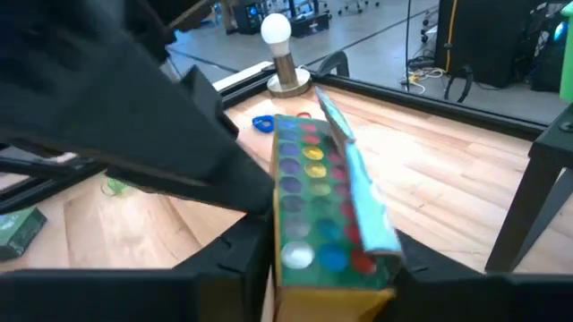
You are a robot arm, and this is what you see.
Distance of the point at <328, 167> from the lens? approximately 9.4 cm
For this image, is the camera closer to the point at <314, 177> or not, when compared with the point at <528, 33>? yes
Which is closer: the point at <423, 158>, the point at <471, 249>? the point at <471, 249>
camera to the point at <172, 143> longer than camera to the point at <474, 72>? no
Please determine how far apart the point at <172, 143> and the point at <328, 167> are. approximately 4.9 cm
distance the point at <528, 33> and the point at <314, 177> approximately 245.9 cm
